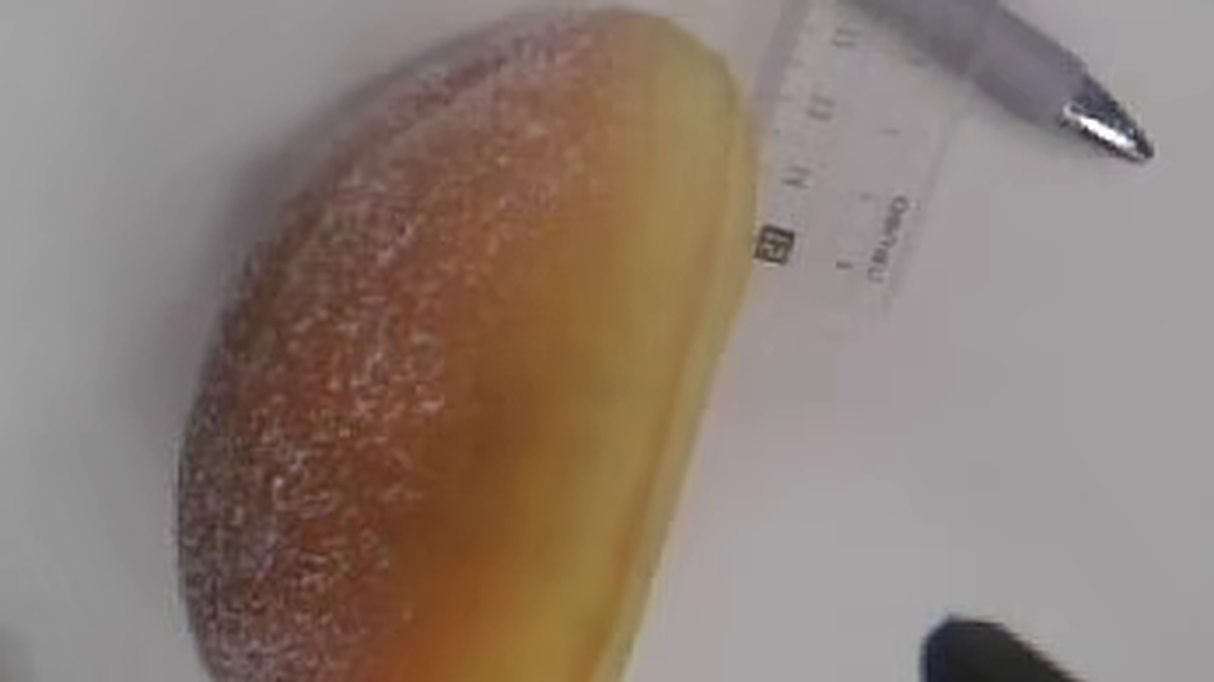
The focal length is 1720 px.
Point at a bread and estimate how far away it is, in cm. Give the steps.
Pixel: (470, 337)
Opposite edges: (215, 349), (673, 492)
Size in pixels = sqrt((673 - 215)**2 + (492 - 349)**2) = 480 px
True size ~ 5.8 cm
Depth = focal length * true size / size in pixels = 1720 * 5.8 / 480 = 20.8 cm
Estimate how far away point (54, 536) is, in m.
0.256
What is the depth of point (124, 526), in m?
0.256
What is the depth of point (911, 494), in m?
0.261
